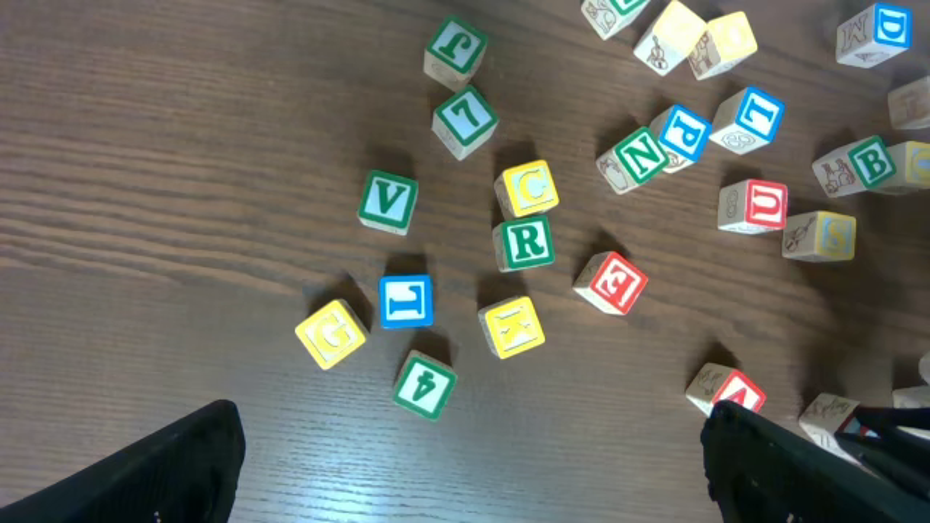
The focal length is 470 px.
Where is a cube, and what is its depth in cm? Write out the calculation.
Location: (612, 282)
Endpoints: (587, 265), (635, 301)
Apparent size = sqrt((635 - 587)**2 + (301 - 265)**2) = 60 px
True size ~ 3.7 cm
Depth = focal length * true size / apparent size = 470 * 3.7 / 60 = 29.0 cm
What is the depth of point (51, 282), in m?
0.281
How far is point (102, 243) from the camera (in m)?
0.286
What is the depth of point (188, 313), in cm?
29.0
